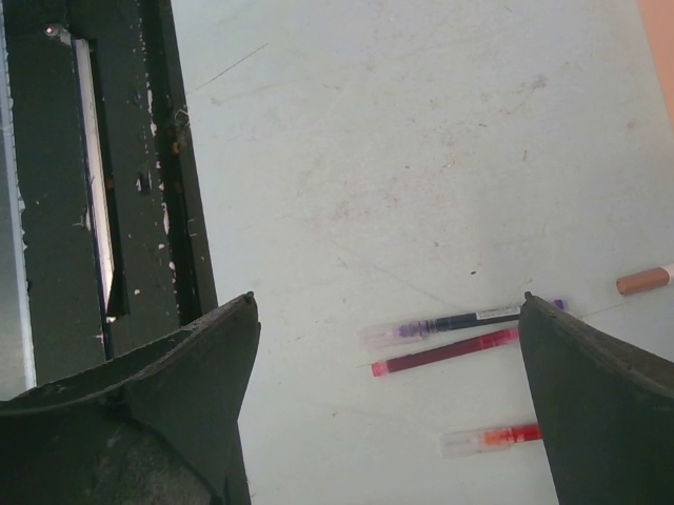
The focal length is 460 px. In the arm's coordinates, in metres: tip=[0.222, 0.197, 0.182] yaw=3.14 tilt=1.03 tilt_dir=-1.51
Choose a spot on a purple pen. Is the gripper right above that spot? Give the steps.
Purple pen: at (380, 337)
Spot straight below the gripper: (413, 310)
Error right in the image ≈ -0.023 m
Error up in the image ≈ -0.019 m
Image right, in the arm's axes = (cos(yaw), sin(yaw)) = (cos(3.14), sin(3.14)) = (-1.000, 0.002)
Image up, in the arm's axes = (-sin(yaw), cos(yaw)) = (-0.002, -1.000)
Move = error right × image right + error up × image up = -0.023 × (-1.000, 0.002) + (-0.019) × (-0.002, -1.000) = (0.023, 0.019) m
Goal = tip + move = (0.222, 0.197) + (0.023, 0.019) = (0.245, 0.216) m
Distance to move = √(0.023² + 0.019²) = 0.030 m
Lined up (within 0.02 m)? 0.030 ≥ 0.02, so no
